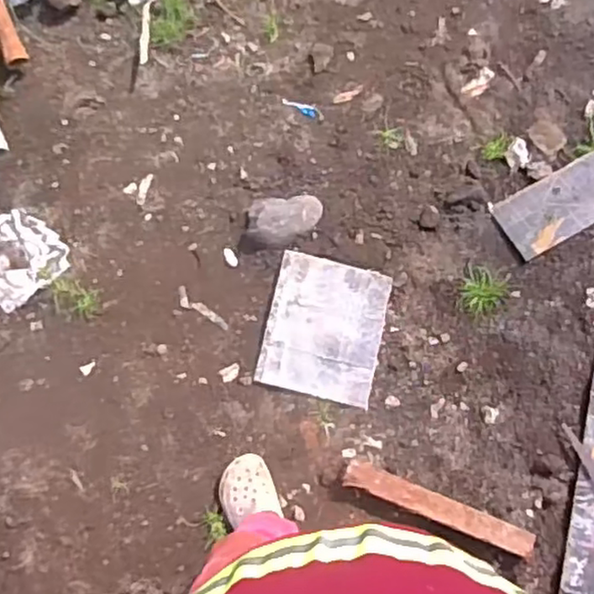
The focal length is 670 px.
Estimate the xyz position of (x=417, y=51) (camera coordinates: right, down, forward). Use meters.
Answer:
(0.303, -0.600, 1.679)

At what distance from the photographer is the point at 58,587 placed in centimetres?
125.2

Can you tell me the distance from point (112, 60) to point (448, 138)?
0.842 meters

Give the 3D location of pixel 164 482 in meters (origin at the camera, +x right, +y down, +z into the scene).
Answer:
(-0.263, 0.376, 1.336)

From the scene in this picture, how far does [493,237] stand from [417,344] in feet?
1.013

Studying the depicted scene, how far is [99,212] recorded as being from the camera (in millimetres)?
1526

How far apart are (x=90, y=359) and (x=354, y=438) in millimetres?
581

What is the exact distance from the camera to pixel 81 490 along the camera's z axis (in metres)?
1.317

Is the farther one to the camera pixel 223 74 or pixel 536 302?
pixel 223 74

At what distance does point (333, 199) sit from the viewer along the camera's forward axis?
1.558 m

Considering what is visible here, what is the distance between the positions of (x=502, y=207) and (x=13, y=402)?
115.7cm

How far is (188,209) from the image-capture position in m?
1.526

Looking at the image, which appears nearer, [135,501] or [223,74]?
[135,501]

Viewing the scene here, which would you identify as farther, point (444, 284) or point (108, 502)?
point (444, 284)

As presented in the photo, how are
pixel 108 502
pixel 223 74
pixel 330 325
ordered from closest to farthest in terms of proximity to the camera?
pixel 108 502 < pixel 330 325 < pixel 223 74

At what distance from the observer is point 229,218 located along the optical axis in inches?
60.23

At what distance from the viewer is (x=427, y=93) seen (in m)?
1.649

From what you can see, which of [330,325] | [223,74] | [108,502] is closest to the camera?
[108,502]

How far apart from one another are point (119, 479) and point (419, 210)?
88.4cm

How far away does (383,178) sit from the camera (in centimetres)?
158.4

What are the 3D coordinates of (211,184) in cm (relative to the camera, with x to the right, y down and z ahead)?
(-19.1, -25.0, 155.3)

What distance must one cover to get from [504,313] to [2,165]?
3.889 ft

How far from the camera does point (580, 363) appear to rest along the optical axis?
143.9 cm
